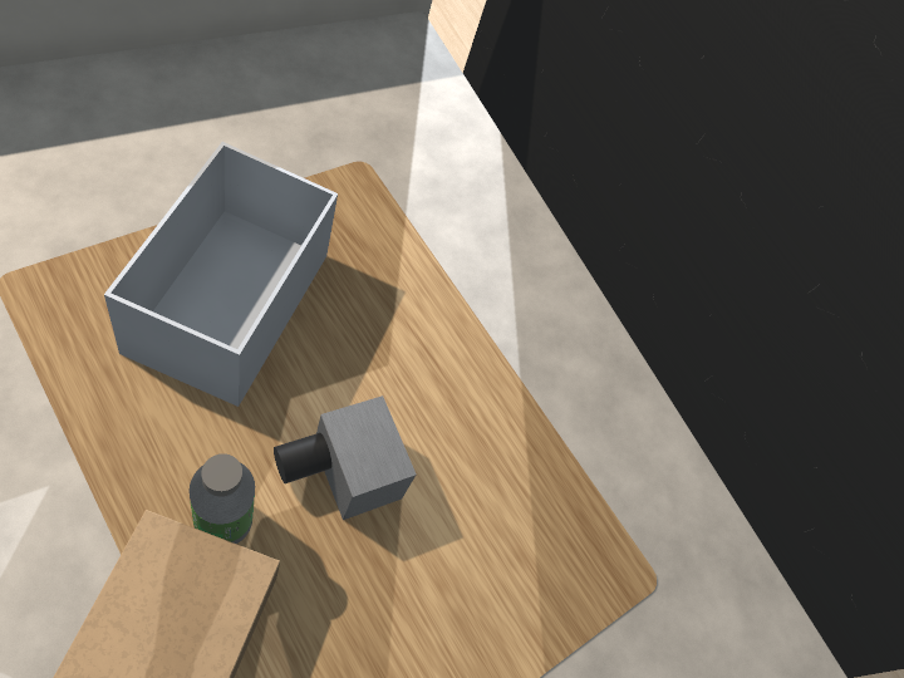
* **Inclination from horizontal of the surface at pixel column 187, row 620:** 0 deg
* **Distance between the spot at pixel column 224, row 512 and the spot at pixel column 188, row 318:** 10in
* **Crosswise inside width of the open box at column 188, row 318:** 5in
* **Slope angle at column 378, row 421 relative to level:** 0 deg
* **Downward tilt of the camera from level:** 57 deg
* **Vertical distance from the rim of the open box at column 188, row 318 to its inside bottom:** 4in
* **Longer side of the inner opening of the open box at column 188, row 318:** 8in
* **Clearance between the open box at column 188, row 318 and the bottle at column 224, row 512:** 3in
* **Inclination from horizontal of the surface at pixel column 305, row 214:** 90 deg
